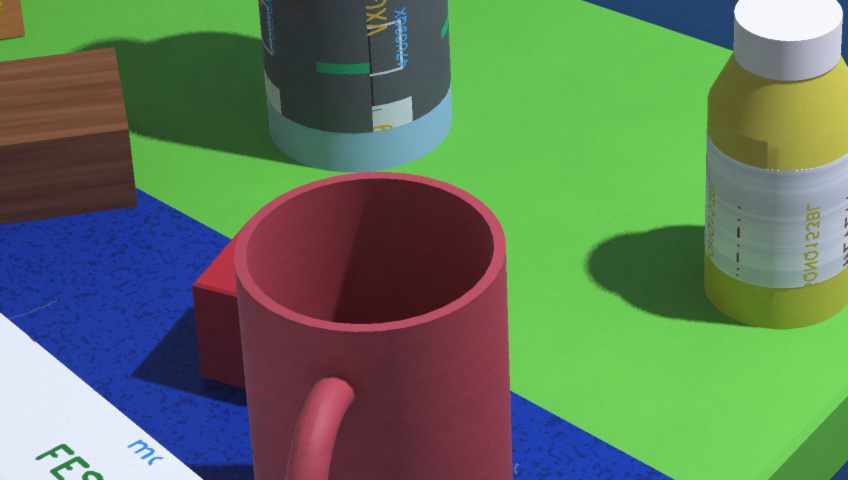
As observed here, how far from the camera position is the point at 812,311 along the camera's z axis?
33.76 inches

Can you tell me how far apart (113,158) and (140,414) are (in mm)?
105

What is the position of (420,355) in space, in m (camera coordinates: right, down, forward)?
(-0.001, 0.028, 0.713)

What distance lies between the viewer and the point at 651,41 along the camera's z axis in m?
0.991

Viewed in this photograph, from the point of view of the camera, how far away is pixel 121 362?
2.816ft

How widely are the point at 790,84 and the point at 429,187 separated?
0.401 feet

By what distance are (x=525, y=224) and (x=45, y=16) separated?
0.210m

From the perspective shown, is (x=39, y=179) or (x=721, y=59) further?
(x=721, y=59)

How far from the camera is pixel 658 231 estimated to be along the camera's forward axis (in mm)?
902

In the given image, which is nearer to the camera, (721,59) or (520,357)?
(520,357)

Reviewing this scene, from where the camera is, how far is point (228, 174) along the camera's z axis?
36.86 inches

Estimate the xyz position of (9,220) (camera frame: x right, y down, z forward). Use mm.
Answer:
(-129, -6, 917)

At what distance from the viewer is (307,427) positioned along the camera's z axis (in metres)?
0.699

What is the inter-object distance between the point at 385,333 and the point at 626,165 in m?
0.241

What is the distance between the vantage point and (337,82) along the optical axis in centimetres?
91.5

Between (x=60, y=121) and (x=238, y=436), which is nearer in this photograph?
(x=238, y=436)

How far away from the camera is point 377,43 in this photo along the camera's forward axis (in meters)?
0.907
